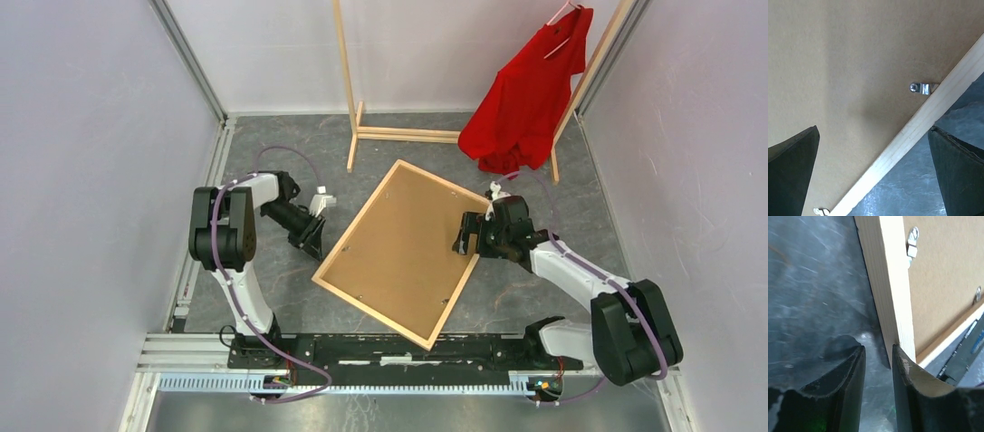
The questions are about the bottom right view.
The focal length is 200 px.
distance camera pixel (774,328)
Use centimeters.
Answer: Somewhere near 10.0 cm.
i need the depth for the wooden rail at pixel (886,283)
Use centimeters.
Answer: Somewhere near 11.5 cm.
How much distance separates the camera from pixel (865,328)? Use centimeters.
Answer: About 14.3 cm from the camera.
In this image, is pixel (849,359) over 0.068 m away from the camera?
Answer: yes
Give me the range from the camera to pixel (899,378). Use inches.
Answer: That's 3.6 in.
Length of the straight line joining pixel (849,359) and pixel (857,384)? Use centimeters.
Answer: It's about 1.8 cm.
